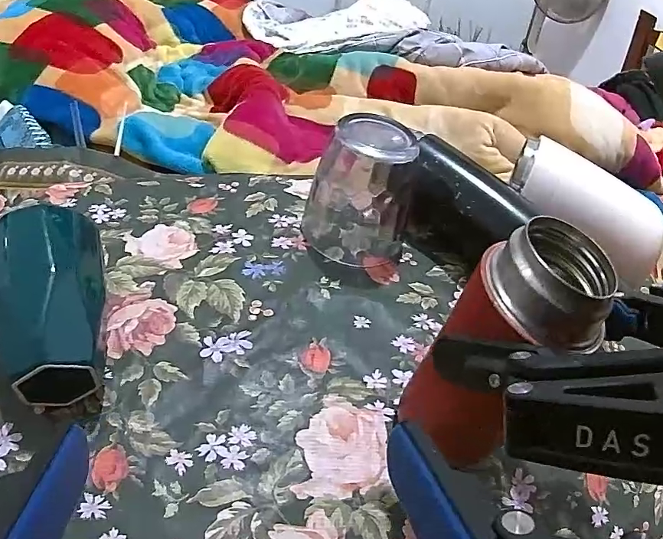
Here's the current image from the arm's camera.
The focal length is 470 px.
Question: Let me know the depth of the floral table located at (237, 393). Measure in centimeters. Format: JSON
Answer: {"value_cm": 23.3}

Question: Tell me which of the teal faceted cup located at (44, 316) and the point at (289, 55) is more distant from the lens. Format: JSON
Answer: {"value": "point at (289, 55)"}

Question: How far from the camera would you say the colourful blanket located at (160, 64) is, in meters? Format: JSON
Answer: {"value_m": 0.742}

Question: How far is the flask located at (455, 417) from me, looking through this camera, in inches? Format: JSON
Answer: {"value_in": 7.3}

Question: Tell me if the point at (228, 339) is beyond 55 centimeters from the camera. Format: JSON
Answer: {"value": false}

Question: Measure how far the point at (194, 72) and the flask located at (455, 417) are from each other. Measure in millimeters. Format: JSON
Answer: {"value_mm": 728}

